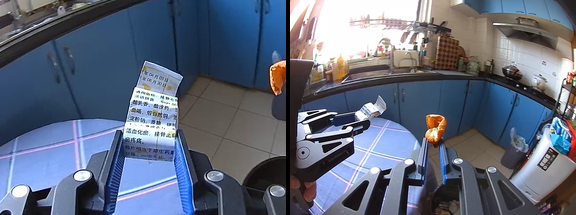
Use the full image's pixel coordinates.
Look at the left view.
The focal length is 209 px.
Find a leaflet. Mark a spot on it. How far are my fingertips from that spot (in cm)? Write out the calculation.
Where the fingertips would meet: pixel (148, 143), depth ≈ 13.1 cm
Leaflet: pixel (153, 120), depth ≈ 12.1 cm
Forward = object depth − fingertip depth = 12.1 − 13.1 = -1.0 cm
Right of the fingertips ≈ 0.3 cm
Down from the fingertips ≈ -1.6 cm
Total distance = √(forward² + right² + down²) = √((-1.0)² + 0.3² + (-1.6)²) = 1.9 cm
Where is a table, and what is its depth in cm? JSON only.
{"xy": [42, 168], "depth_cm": 35.6}
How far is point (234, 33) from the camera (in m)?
1.309
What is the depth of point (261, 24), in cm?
115.8
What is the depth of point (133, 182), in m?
0.322
